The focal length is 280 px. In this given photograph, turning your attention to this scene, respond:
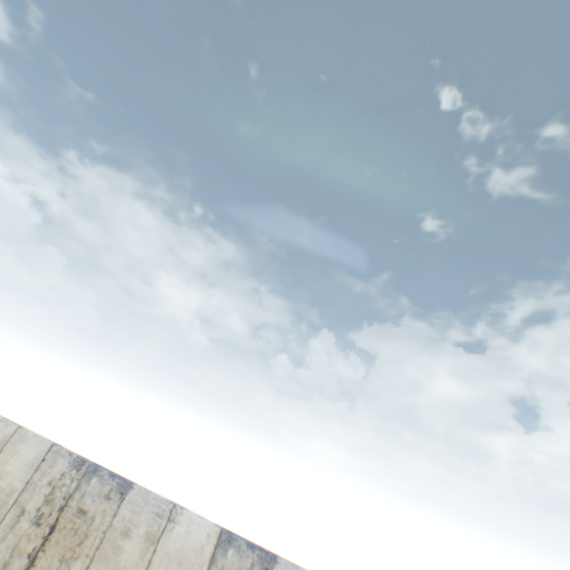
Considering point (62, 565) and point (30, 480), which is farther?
point (30, 480)

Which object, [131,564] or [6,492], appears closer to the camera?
[131,564]

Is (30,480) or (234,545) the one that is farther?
(30,480)

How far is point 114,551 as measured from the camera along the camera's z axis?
6184 mm

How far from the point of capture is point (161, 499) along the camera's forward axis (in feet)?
21.7

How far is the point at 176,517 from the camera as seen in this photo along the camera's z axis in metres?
6.43

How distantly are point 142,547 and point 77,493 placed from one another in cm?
207

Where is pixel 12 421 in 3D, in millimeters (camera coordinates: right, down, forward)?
(-7438, 3725, 7766)

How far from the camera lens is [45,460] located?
7.21m

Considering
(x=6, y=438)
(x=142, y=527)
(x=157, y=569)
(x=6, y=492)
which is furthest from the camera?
(x=6, y=438)

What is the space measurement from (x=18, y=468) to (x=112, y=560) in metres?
3.43

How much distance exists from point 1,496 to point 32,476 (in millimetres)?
719

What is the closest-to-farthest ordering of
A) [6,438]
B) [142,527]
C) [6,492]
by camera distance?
[142,527]
[6,492]
[6,438]

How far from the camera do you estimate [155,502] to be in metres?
6.60

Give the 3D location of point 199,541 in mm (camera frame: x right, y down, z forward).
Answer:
(-1866, 5559, 6188)

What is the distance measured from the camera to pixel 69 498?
266 inches

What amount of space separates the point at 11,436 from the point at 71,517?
9.44 feet

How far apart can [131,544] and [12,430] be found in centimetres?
454

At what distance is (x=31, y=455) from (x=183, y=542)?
181 inches

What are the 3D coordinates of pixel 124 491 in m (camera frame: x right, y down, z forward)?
(-3.81, 4.89, 6.76)

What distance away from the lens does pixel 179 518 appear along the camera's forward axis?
253 inches

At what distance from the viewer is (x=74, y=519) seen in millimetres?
6531

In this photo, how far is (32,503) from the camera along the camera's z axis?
675 centimetres
